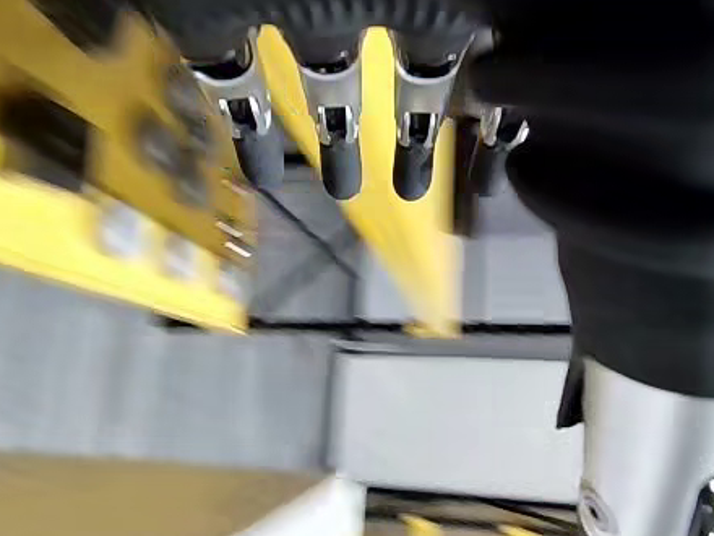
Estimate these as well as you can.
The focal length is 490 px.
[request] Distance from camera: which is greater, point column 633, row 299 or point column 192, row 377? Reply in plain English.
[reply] That's point column 192, row 377.
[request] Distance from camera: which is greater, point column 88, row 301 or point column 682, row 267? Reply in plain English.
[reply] That's point column 88, row 301.
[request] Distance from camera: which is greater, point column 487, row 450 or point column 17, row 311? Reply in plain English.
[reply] That's point column 487, row 450.
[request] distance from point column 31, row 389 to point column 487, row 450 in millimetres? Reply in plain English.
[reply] Roughly 1598 millimeters in a straight line.
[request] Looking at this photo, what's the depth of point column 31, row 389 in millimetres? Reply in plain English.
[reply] Approximately 870 millimeters.
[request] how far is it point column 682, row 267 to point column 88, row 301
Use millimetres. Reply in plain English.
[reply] ~1088 millimeters
